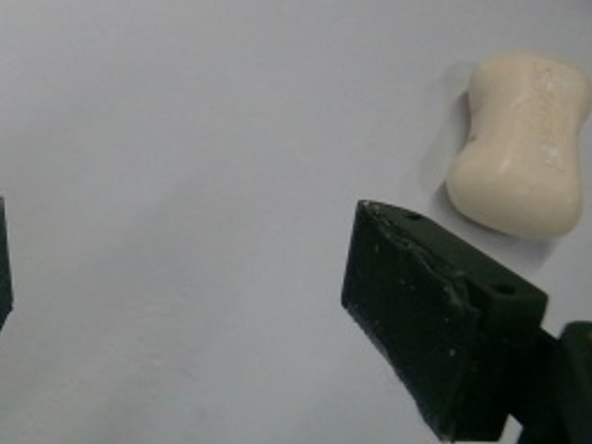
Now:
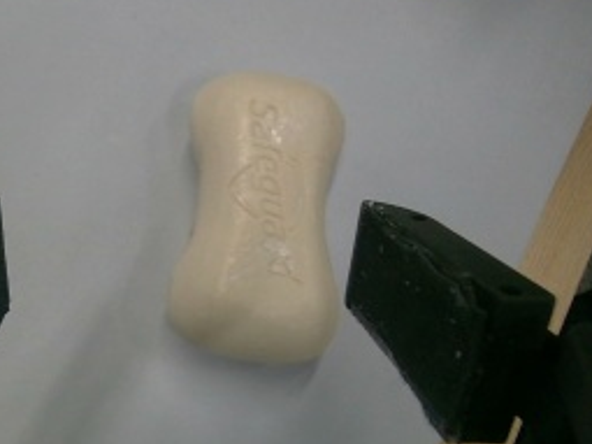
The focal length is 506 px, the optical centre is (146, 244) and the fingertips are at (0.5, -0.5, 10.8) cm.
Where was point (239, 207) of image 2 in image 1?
[520, 122]
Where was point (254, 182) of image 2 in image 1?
[532, 110]
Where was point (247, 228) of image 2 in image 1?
[526, 134]
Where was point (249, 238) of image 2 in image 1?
[527, 140]
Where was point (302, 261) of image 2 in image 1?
[567, 161]
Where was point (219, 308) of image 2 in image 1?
[496, 184]
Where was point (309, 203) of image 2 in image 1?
[572, 131]
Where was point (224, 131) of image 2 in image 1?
[510, 79]
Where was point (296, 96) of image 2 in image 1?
[565, 67]
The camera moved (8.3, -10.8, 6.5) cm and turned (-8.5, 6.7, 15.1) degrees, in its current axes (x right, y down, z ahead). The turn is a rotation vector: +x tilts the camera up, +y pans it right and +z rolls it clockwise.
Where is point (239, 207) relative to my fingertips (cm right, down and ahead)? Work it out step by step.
Match in image 1: (520, 122)
Lens distortion: small
Corrected for the turn = (520, 122) rotated by (8.5, -6.7, -15.1) degrees = (402, -35)
Parallax in y = -35 - 207 = -242 px
Pixels from centre = -35 - 244 = -279 px
Depth = (focal length · move down - pixels from centre · move ahead) / parallax = (506 · (-10.8) - (-279) · 6.5) / (-242) = (-5464.8 - (-1813.5)) / (-242) = -3651.3 / (-242) = 15.1 cm
Right of the camera = (x - centre x) · depth / focal length = (239 - 146) · 15.1 / 506 = 2.8 cm
Down from the camera = (y - centre y) · depth / focal length = (207 - 244) · 15.1 / 506 = -1.1 cm
From the fingertips = (right, down, depth) - fingertips = (2.8, -1.1, 15.1) - (0.5, -0.5, 10.8) = (2.3, -0.6, 4.3) cm
Between the fingers? no
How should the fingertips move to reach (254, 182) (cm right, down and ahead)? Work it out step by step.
Match in image 1: (532, 110)
Lens distortion: small
Corrected for the turn = (532, 110) rotated by (8.5, -6.7, -15.1) degrees = (411, -50)
Parallax in y = -50 - 182 = -232 px
Pixels from centre = -50 - 244 = -294 px
Depth = (focal length · move down - pixels from centre · move ahead) / parallax = (506 · (-10.8) - (-294) · 6.5) / (-232) = (-5464.8 - (-1911)) / (-232) = -3553.8 / (-232) = 15.3 cm
Right of the camera = (x - centre x) · depth / focal length = (254 - 146) · 15.3 / 506 = 3.3 cm
Down from the camera = (y - centre y) · depth / focal length = (182 - 244) · 15.3 / 506 = -1.9 cm
From the fingertips = (right, down, depth) - fingertips = (3.3, -1.9, 15.3) - (0.5, -0.5, 10.8) = (2.8, -1.4, 4.5) cm
Between the fingers? no
